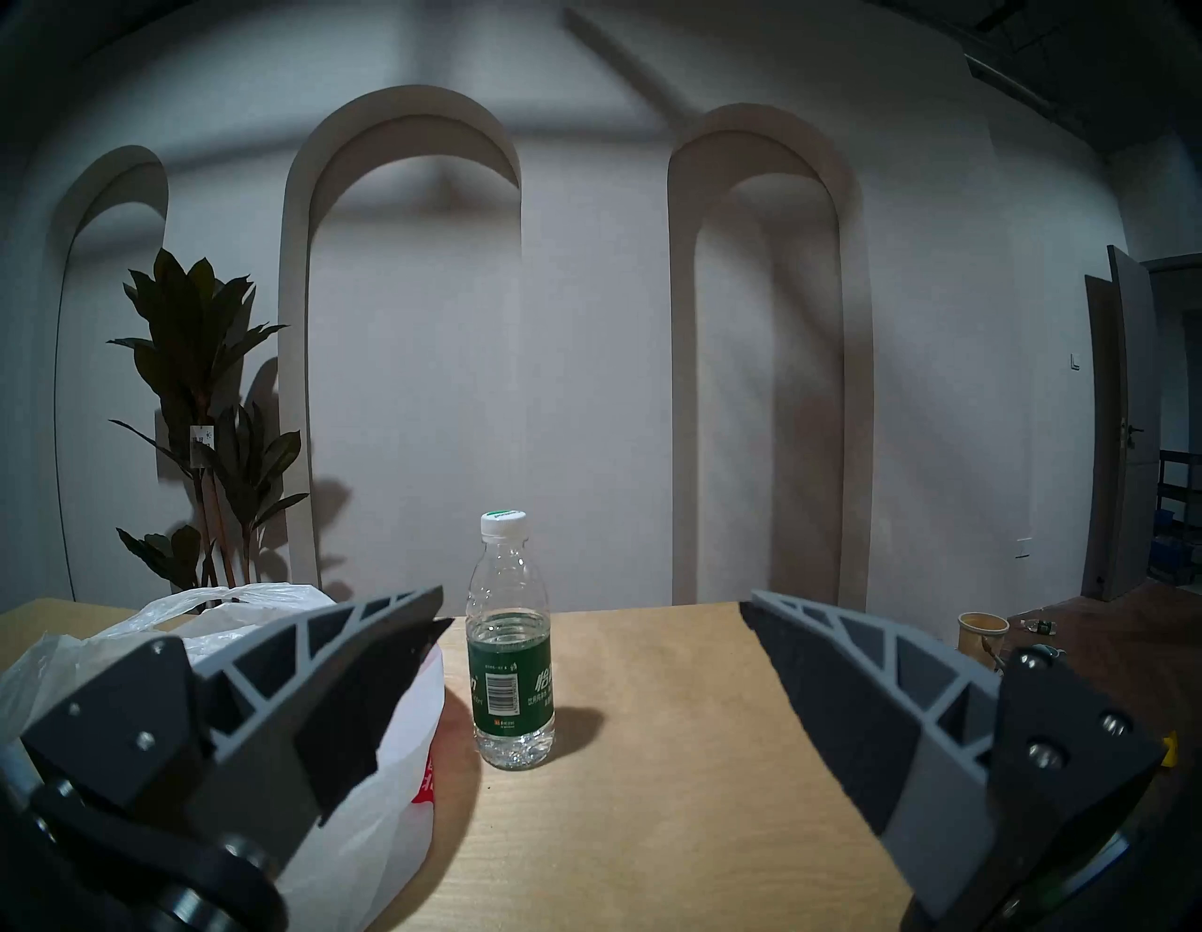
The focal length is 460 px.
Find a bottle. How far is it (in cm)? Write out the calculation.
Pixel: (507, 594)
Opposite edges: (467, 642), (549, 637)
Size in pixels = √((549 − 467)² + (642 − 637)²) = 82 px
Actual size ≈ 5.7 cm
Distance from the camera = focal length × actual size ÷ size in pixels = 460 × 5.7 ÷ 82 = 32.0 cm
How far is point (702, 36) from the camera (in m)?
1.492
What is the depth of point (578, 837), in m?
0.256
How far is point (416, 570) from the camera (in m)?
1.678
